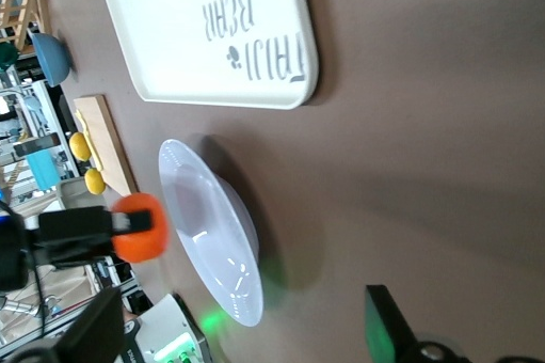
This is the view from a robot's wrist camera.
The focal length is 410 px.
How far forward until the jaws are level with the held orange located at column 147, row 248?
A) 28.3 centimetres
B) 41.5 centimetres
A) 28.3 centimetres
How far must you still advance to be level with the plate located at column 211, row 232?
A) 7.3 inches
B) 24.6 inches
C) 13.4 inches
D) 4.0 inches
C) 13.4 inches
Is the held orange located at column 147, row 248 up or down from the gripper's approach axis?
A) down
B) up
A) down
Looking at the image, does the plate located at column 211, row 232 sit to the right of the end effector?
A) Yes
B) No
B) No
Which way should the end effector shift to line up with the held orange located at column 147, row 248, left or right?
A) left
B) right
A) left
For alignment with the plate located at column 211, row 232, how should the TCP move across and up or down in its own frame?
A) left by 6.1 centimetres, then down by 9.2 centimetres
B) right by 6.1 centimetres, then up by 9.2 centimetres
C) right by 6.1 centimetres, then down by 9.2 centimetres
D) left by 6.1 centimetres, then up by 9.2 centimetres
A) left by 6.1 centimetres, then down by 9.2 centimetres
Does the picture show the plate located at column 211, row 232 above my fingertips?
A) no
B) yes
B) yes
